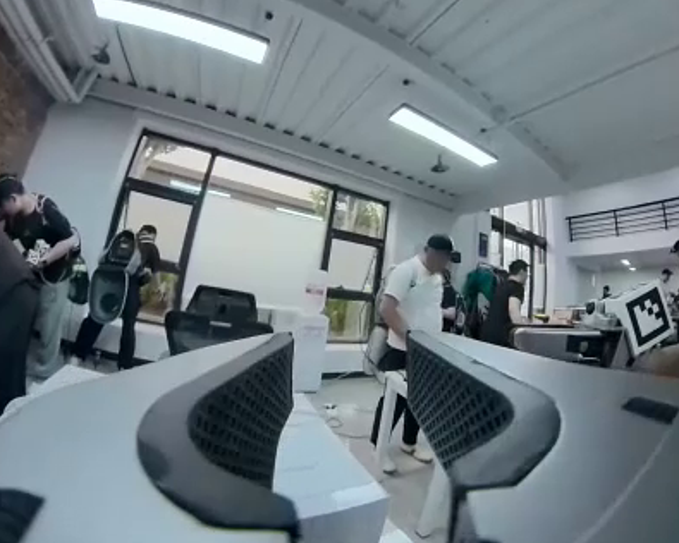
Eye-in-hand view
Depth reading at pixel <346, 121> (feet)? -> Around 8.1 feet
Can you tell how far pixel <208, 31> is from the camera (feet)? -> Around 3.4 feet
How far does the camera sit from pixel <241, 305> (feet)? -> Around 4.2 feet
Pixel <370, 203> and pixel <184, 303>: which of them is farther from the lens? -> Pixel <370, 203>
